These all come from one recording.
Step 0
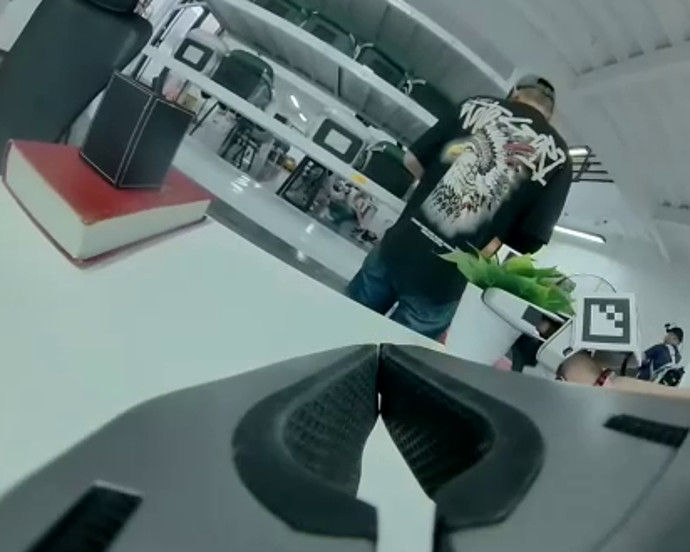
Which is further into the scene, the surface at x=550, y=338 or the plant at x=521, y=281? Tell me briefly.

It would be the plant at x=521, y=281.

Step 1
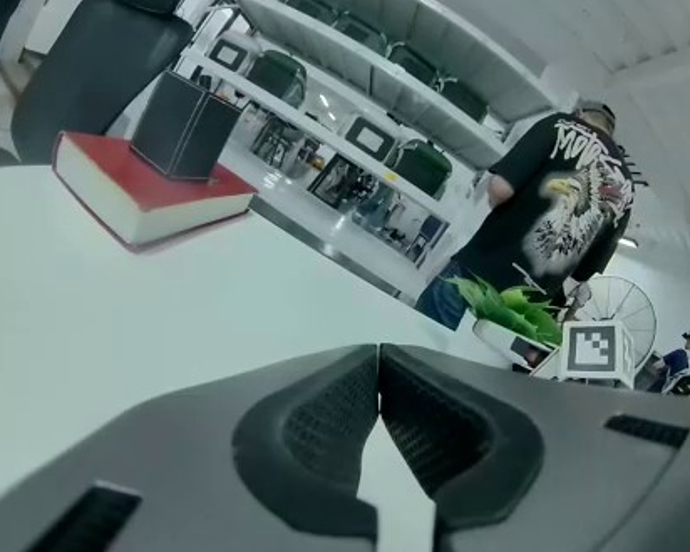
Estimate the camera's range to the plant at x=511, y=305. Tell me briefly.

Somewhere near 312 mm.

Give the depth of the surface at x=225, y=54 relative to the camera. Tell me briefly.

Around 1041 mm.

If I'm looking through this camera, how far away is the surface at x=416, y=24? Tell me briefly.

The surface at x=416, y=24 sits about 938 mm away.

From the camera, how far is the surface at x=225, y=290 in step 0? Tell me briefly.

About 332 mm.

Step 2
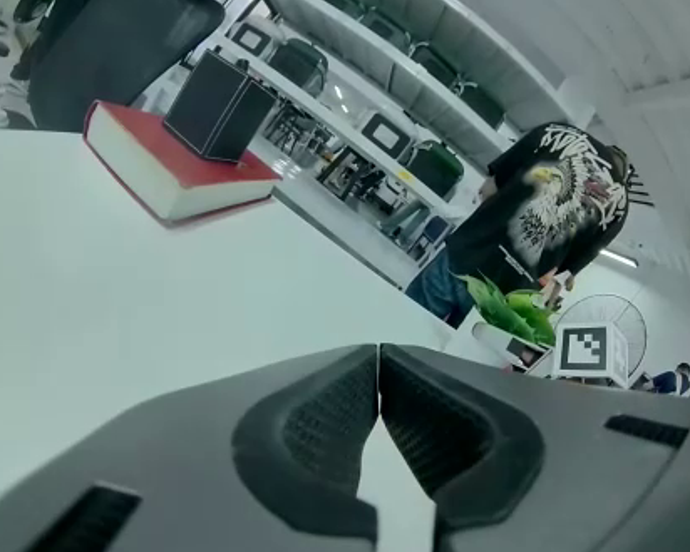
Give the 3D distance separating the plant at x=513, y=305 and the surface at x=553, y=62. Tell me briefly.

Straight line: 2452 mm.

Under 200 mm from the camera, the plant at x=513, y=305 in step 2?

no

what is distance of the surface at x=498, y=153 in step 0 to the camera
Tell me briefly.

It's about 581 mm away.

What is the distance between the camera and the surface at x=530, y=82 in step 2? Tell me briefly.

Roughly 858 mm.

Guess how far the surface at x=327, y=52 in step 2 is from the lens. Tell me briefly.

1309 mm from the camera.

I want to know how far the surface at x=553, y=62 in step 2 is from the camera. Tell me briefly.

Around 1180 mm.

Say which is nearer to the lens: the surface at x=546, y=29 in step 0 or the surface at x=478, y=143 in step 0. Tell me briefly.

That's the surface at x=478, y=143 in step 0.

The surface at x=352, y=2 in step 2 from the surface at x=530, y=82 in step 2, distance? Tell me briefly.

My estimate is 1074 mm.

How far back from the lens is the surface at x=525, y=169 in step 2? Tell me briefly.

About 625 mm from the camera.

